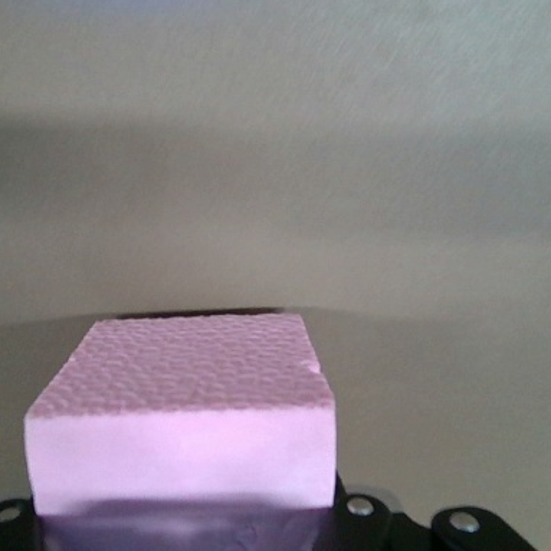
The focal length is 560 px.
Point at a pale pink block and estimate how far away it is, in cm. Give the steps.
Position in the image: (206, 407)
Endpoints: (26, 418), (334, 409)
Size in the image = sqrt((334 - 26)^2 + (418 - 409)^2) = 308 px
Real size ≈ 5.4 cm
Distance = focal length * real size / size in the image = 560 * 5.4 / 308 = 9.8 cm
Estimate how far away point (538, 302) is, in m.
0.174
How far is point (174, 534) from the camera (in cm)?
10.0
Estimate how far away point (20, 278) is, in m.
0.164
